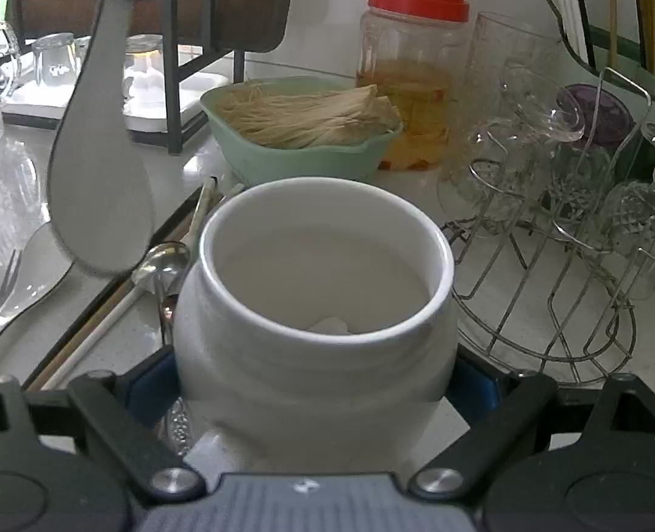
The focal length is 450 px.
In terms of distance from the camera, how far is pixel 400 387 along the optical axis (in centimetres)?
9.3

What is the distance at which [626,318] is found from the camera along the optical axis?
283mm

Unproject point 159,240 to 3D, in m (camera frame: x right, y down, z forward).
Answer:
(-0.115, -0.017, 0.294)

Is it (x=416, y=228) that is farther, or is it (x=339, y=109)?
(x=339, y=109)

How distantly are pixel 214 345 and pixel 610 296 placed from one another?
318 millimetres

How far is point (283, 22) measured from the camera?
1.247 feet

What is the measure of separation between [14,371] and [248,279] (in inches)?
7.04

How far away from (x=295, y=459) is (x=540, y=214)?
0.256 meters

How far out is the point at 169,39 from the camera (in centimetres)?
31.7

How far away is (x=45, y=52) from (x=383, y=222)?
1.684 feet

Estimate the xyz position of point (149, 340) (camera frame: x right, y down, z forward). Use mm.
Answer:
(-98, 42, 234)

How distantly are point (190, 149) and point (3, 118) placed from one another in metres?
0.257

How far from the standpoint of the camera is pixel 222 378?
9.1 cm

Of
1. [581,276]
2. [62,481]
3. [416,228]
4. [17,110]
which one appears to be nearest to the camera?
[62,481]

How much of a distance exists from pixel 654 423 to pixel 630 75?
15.06 inches

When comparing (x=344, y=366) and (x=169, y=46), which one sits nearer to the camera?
(x=344, y=366)

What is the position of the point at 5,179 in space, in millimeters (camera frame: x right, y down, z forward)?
(-296, -76, 332)

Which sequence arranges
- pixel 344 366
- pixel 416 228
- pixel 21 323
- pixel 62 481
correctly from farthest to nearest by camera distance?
pixel 21 323, pixel 416 228, pixel 344 366, pixel 62 481

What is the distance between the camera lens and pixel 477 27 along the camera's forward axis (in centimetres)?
34.1

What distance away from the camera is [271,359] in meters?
0.084

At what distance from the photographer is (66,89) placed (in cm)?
44.2

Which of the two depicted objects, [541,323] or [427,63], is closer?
[541,323]

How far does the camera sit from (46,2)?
1.295ft
